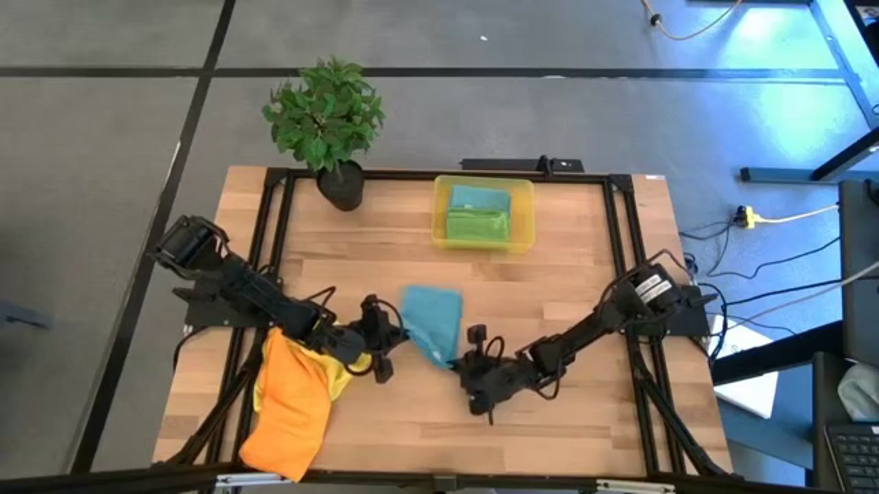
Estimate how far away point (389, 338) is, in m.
0.893
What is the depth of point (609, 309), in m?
0.705
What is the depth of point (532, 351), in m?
0.854
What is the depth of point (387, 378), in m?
0.852
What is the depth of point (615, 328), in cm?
69.6
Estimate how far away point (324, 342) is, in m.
0.784
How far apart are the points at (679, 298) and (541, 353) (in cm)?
26.9
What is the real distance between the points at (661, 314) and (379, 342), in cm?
51.7
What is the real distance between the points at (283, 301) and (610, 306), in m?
0.558
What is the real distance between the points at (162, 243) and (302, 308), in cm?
25.1
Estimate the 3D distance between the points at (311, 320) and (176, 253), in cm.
25.8
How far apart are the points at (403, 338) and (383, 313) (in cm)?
9.6
